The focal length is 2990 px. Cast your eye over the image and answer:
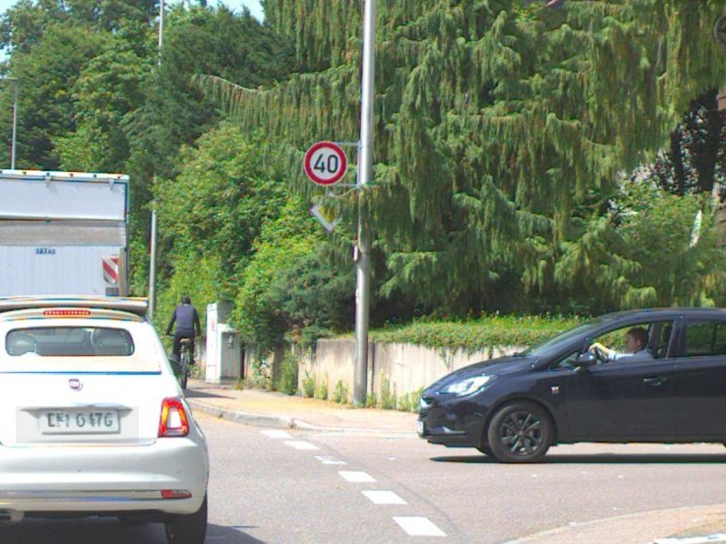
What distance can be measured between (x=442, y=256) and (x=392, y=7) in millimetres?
7023

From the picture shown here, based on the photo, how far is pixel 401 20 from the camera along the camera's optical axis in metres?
45.2

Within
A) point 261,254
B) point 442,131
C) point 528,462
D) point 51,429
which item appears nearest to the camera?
point 51,429

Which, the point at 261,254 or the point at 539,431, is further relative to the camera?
the point at 261,254

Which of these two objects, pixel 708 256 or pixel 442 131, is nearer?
pixel 442 131

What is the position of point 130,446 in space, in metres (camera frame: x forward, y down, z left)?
(17.22, 1.00, 1.34)

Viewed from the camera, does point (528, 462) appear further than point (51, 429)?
Yes

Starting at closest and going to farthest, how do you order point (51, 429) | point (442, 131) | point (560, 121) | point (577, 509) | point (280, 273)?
point (51, 429) → point (577, 509) → point (442, 131) → point (560, 121) → point (280, 273)

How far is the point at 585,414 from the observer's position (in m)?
28.4

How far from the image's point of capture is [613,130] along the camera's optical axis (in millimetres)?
41720

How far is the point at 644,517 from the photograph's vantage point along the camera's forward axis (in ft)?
68.6

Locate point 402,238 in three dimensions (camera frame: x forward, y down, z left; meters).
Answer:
(42.31, -0.46, -0.55)

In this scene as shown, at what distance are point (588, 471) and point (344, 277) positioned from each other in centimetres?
2045

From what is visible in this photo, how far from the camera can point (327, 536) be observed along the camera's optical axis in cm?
1918

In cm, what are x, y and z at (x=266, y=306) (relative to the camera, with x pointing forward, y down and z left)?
(5104, 58, 165)

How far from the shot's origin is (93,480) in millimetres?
17126

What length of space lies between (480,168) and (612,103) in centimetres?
207

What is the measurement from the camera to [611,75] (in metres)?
41.7

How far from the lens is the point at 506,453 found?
30.1 meters

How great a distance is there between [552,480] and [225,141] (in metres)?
31.9

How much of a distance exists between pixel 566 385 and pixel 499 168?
14.5 metres

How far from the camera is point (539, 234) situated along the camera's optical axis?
130 ft

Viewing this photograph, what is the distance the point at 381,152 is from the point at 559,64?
9.74 feet
